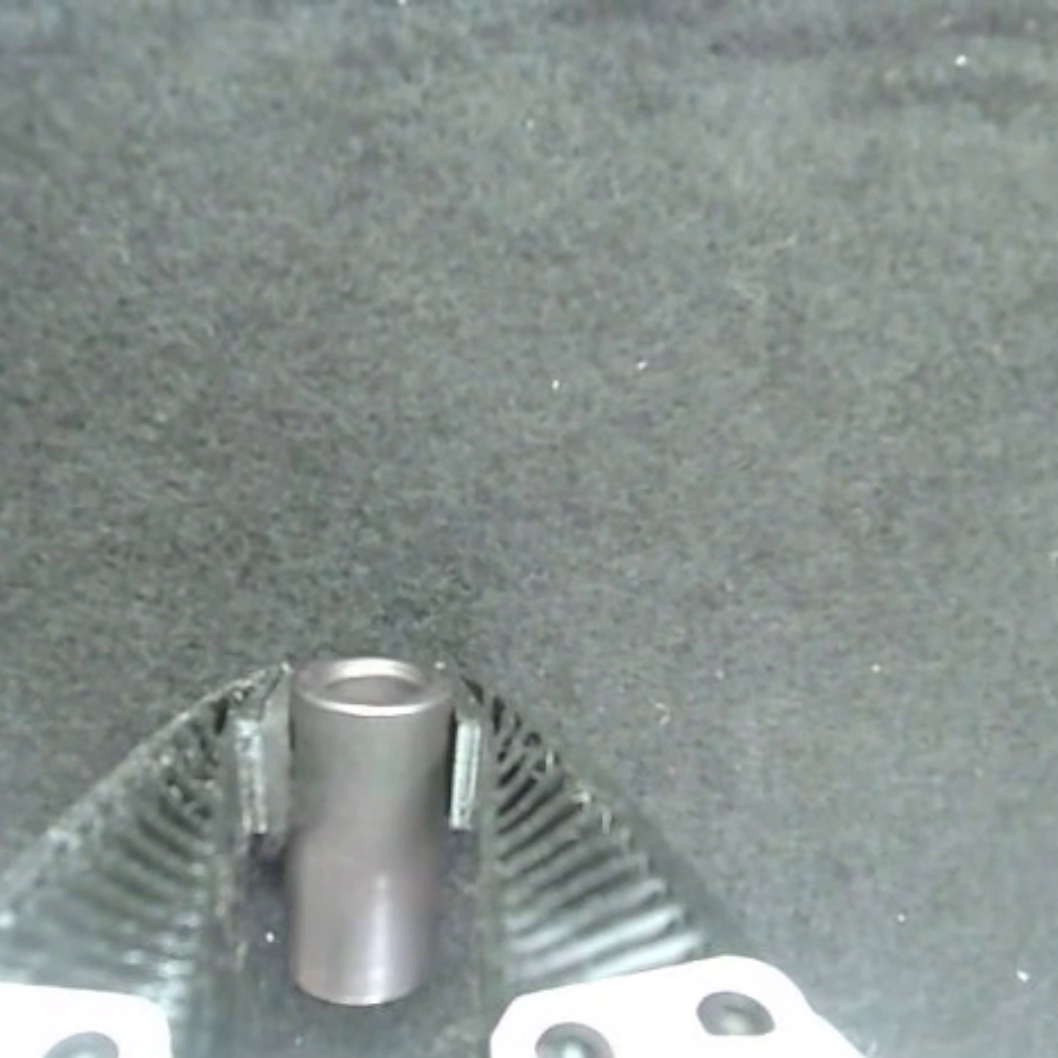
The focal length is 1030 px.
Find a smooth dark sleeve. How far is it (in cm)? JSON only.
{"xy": [365, 907], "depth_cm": 12.1}
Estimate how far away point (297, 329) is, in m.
0.133
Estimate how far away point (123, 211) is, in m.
0.130
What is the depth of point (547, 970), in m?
0.087
